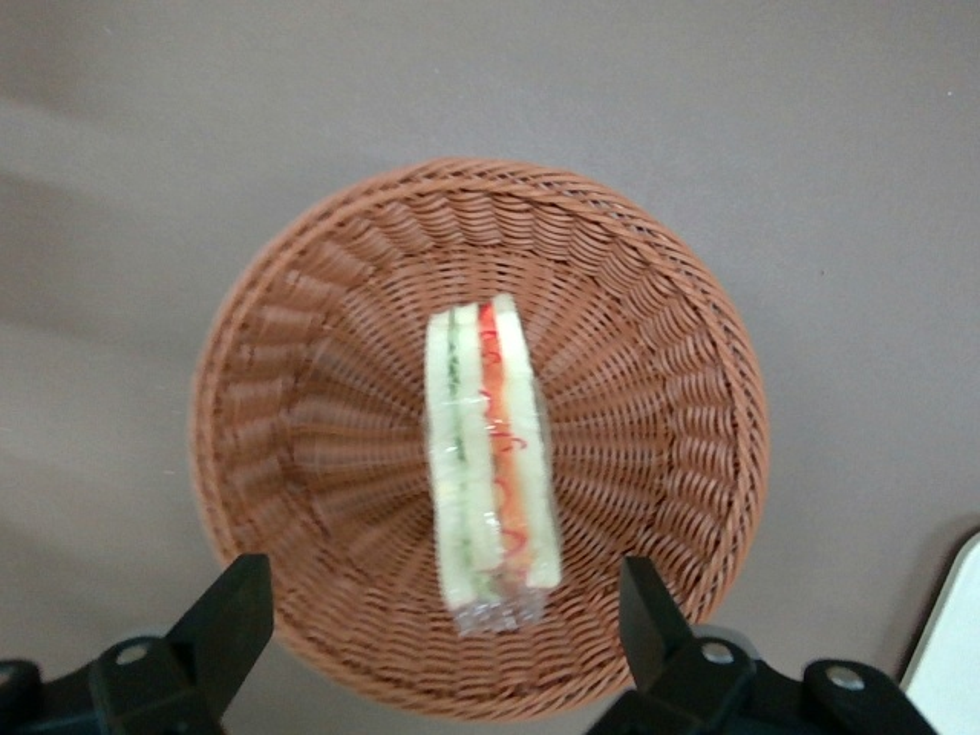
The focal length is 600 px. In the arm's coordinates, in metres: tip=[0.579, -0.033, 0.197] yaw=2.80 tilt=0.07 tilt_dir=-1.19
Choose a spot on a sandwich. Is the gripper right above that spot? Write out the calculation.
Sandwich: pixel (490, 461)
Where the gripper would land: (473, 476)
Error right in the picture: about 0.007 m
Error up in the picture: about 0.006 m
Picture right, in the arm's axes = (cos(yaw), sin(yaw)) = (cos(2.80), sin(2.80)) = (-0.942, 0.335)
Picture up, in the arm's axes = (-sin(yaw), cos(yaw)) = (-0.335, -0.942)
Move = error right * picture right + error up * picture up = 0.007 * (-0.942, 0.335) + 0.006 * (-0.335, -0.942) = (-0.009, -0.003) m
Goal = tip + move = (0.579, -0.033) + (-0.009, -0.003) = (0.570, -0.036) m
Distance to move = sqrt((-0.009)^2 + (-0.003)^2) = 0.009 m
Lined up (within 0.02 m)? 0.009 < 0.02, so yes
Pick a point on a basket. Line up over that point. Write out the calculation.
Basket: pixel (659, 414)
Where the gripper would land: (473, 476)
Error right in the picture: about 0.097 m
Error up in the picture: about 0.010 m
Picture right, in the arm's axes = (cos(yaw), sin(yaw)) = (cos(2.80), sin(2.80)) = (-0.942, 0.335)
Picture up, in the arm's axes = (-sin(yaw), cos(yaw)) = (-0.335, -0.942)
Move = error right * picture right + error up * picture up = 0.097 * (-0.942, 0.335) + 0.010 * (-0.335, -0.942) = (-0.095, 0.023) m
Goal = tip + move = (0.579, -0.033) + (-0.095, 0.023) = (0.484, -0.010) m
Distance to move = sqrt((-0.095)^2 + 0.023^2) = 0.098 m
Lined up before the move (within 0.02 m)? 0.098 >= 0.02, so no
